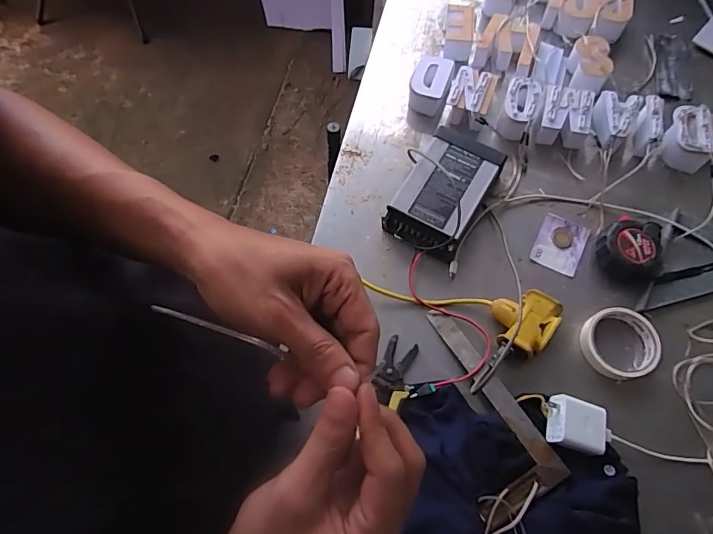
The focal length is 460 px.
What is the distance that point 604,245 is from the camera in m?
0.64

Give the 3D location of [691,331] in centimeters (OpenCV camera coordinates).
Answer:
(45.1, 8.7, 60.5)

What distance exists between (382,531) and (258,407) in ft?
0.42

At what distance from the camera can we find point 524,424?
0.55 m

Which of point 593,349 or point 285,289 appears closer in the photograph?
point 285,289

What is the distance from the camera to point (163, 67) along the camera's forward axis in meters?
1.96

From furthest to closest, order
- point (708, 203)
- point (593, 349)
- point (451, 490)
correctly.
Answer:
1. point (708, 203)
2. point (593, 349)
3. point (451, 490)

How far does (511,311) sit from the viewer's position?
0.59 meters

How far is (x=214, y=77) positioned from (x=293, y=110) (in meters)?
0.46

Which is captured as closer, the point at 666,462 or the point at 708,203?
the point at 666,462

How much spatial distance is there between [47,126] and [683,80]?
3.033 ft

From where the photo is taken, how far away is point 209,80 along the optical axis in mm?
1964

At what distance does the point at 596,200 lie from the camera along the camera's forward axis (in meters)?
0.69

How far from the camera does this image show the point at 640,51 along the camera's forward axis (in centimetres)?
80.2

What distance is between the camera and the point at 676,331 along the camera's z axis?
0.60m

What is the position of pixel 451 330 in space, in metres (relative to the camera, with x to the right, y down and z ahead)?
(0.128, 0.086, 0.613)

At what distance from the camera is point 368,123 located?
756mm

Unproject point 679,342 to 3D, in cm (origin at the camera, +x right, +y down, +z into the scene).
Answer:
(42.9, 10.0, 59.7)

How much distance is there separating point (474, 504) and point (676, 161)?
1.929ft

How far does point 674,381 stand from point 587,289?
152mm

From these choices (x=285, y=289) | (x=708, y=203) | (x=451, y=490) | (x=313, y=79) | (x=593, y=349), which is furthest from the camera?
(x=313, y=79)

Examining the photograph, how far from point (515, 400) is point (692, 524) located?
239 millimetres
